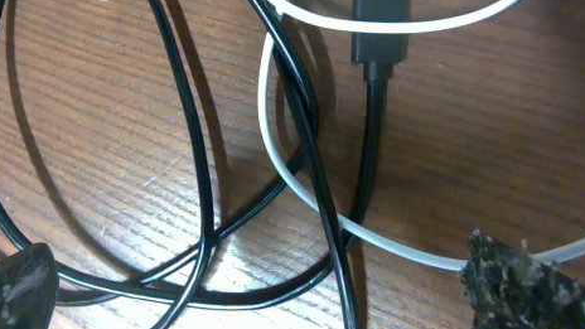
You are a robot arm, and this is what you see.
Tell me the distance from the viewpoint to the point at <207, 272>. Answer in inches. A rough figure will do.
6 in
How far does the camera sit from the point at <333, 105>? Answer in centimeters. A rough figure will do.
14 cm
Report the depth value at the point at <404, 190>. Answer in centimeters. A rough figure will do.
13 cm
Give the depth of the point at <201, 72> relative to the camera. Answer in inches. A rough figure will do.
6 in
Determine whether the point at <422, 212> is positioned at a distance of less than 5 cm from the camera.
no
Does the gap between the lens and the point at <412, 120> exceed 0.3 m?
no
